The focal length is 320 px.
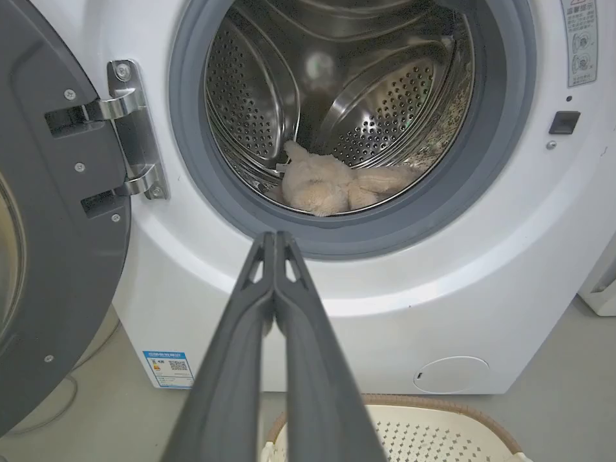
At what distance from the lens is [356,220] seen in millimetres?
444

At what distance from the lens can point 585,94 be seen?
11.66 inches

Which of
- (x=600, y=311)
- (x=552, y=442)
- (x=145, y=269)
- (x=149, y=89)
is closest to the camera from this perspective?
(x=149, y=89)

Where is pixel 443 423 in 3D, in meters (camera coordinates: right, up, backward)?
(0.175, -0.252, -0.429)

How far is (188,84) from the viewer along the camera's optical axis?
0.277 metres

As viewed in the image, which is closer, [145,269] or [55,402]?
[145,269]

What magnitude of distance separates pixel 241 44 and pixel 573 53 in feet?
1.738

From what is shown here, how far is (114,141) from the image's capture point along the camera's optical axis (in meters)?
0.263

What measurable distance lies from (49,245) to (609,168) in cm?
52.1

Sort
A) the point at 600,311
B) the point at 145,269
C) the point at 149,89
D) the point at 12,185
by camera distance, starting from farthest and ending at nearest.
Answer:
the point at 600,311 > the point at 145,269 > the point at 149,89 > the point at 12,185

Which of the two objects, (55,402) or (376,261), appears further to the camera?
(55,402)

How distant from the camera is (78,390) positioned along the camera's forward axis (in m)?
0.561

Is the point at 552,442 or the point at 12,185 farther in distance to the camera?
the point at 552,442

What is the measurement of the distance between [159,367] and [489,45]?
0.610 m

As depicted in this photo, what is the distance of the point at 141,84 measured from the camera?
0.893 ft

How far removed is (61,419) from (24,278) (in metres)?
0.455

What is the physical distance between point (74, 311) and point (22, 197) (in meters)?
0.125

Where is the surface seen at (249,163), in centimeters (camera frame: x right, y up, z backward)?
(-14.0, 15.6, -72.3)

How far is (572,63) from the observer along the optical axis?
281mm

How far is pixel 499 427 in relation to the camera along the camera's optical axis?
395 mm

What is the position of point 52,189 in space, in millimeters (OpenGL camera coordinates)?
(-207, 34, -233)

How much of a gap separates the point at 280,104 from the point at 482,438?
0.650 m

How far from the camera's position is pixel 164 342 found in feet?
1.521
